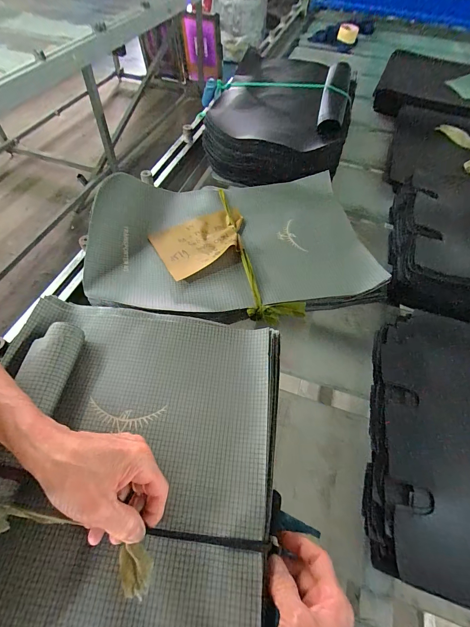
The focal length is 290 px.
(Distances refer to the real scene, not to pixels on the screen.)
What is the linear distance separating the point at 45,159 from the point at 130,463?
223.0 centimetres

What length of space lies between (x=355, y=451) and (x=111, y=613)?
1.059ft

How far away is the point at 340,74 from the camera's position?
0.800 metres

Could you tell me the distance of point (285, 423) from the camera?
41.5cm

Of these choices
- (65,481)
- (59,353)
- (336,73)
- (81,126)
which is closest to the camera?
(65,481)

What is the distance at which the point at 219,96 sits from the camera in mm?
758

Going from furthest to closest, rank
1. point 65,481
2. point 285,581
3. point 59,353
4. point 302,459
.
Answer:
point 302,459 → point 59,353 → point 285,581 → point 65,481

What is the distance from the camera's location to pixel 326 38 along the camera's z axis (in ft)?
3.681

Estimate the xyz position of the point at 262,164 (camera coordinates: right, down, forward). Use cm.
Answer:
(6.0, -32.5, 65.5)

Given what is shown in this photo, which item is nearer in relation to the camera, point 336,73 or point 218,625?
point 218,625

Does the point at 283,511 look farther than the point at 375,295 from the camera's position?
No

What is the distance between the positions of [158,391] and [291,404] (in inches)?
7.78

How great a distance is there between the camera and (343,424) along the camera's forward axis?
423mm

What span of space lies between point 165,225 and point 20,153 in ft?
6.165

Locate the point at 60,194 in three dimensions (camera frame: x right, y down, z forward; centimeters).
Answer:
(-98.1, -66.5, 165.5)

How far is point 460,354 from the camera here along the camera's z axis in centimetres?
43.7

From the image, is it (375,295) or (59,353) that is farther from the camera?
(375,295)

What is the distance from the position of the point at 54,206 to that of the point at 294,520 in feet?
6.085

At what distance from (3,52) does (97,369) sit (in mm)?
1422

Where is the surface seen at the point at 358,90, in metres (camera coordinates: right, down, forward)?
(0.386, -0.694, 0.951)

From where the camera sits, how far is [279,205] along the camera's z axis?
1.992ft

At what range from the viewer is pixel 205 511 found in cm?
28.4

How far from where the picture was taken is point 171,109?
2.117 m
